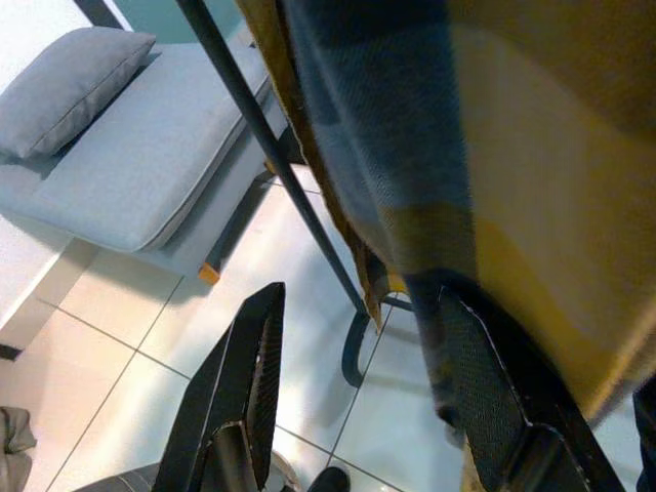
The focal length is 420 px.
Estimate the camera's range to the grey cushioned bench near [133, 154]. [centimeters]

approximately 83.7 cm

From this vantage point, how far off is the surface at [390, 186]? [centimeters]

approximately 8.8 cm

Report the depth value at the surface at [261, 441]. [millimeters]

approximately 77 mm

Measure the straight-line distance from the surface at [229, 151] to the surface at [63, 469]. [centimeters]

approximately 77.8 cm

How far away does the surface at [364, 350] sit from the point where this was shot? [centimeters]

approximately 83.8 cm

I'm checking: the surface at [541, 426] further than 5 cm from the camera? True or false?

true

